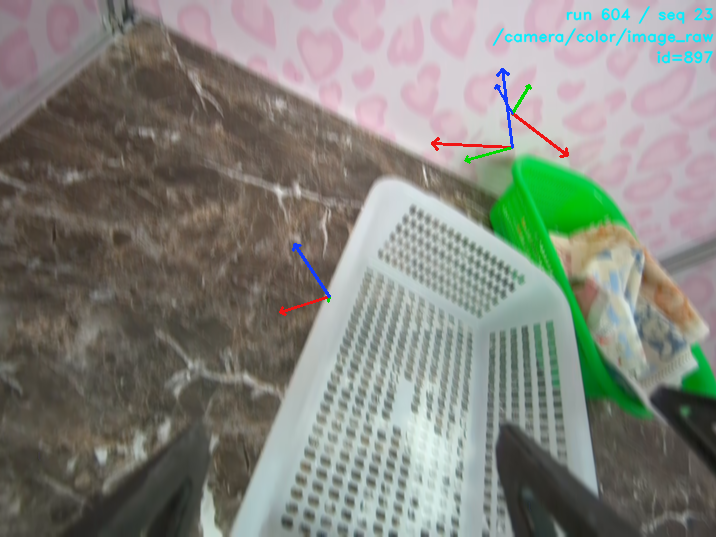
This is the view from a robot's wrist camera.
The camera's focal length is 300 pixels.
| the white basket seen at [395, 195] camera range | 32 cm |
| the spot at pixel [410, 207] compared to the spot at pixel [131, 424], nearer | the spot at pixel [131, 424] |
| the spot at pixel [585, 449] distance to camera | 27 cm |
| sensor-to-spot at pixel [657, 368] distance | 44 cm |
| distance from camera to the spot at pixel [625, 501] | 40 cm |
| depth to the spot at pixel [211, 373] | 27 cm |
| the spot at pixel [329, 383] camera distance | 31 cm |
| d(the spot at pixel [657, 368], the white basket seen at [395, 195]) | 45 cm |
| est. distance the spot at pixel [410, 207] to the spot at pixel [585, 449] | 26 cm |
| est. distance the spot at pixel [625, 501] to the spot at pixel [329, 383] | 43 cm |
